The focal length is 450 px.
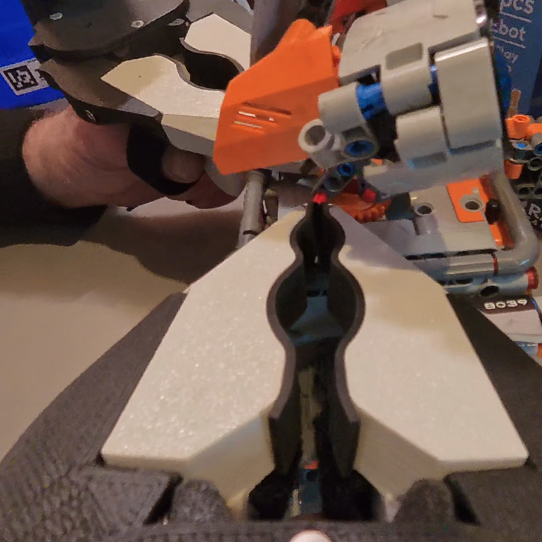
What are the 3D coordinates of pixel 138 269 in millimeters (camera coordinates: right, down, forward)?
(-88, -2, 317)

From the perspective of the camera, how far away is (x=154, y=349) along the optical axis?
0.084 meters

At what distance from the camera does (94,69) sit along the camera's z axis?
0.646ft

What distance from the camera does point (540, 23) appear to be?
19.2 centimetres

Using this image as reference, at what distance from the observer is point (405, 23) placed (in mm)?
85

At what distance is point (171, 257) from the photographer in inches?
12.53

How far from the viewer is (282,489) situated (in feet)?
0.674

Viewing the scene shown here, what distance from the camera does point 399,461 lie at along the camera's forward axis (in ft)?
0.220

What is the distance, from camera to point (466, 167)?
0.081 m

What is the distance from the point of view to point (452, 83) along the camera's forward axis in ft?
0.236

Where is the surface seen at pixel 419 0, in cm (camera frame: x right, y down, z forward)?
(3.2, -5.7, 8.9)

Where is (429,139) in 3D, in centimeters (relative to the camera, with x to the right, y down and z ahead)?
(2.9, -2.4, 7.7)

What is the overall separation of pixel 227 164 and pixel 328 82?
37mm
